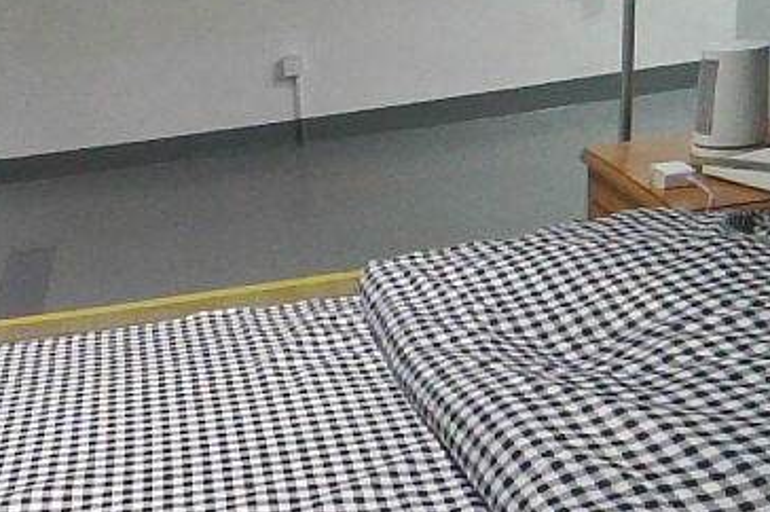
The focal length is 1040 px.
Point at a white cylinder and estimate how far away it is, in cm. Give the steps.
Location: (732, 77)
Edges: (728, 149), (733, 41)
Apparent size = √((733 − 728)² + (149 − 41)²) = 108 px
True size ≈ 18.3 cm
Depth = focal length × true size ÷ apparent size = 1040 × 18.3 ÷ 108 = 176.2 cm
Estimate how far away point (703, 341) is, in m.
1.054
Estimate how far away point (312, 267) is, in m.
3.248
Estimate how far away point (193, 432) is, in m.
1.182
